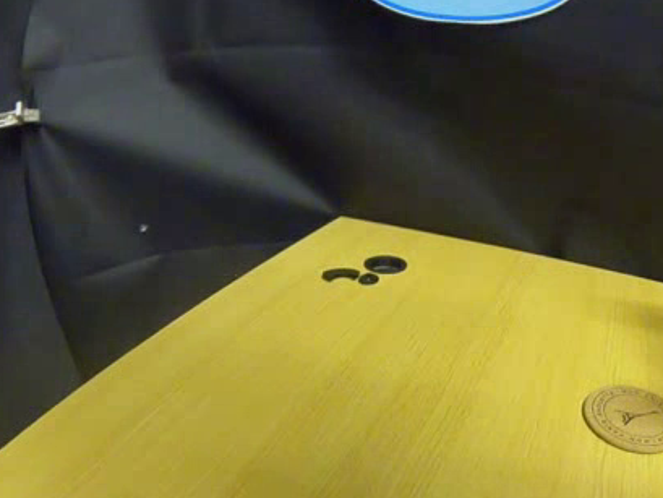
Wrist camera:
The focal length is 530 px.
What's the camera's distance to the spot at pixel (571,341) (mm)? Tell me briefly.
About 462mm.
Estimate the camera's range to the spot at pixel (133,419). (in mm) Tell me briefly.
372mm or so.
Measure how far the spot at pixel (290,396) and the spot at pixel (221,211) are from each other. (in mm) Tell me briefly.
409mm or so.
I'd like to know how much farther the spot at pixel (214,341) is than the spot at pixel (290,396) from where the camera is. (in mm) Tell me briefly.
79mm, approximately.
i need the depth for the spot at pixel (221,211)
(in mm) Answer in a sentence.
The spot at pixel (221,211) sits about 739mm away.
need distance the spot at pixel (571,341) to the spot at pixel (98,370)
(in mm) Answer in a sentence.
I get 659mm.
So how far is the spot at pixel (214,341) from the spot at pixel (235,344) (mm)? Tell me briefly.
Approximately 23mm.
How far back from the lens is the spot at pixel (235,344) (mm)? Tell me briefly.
Approximately 473mm.
